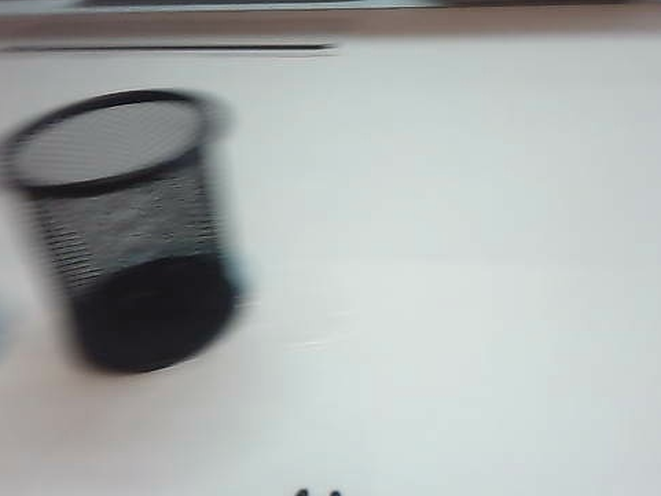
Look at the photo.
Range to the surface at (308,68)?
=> 594 millimetres.
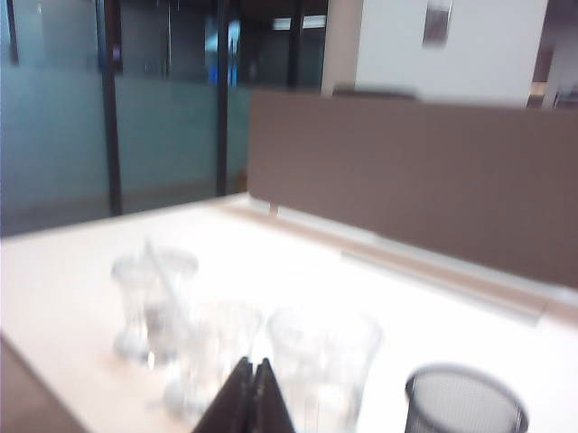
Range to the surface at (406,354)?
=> 551 millimetres.
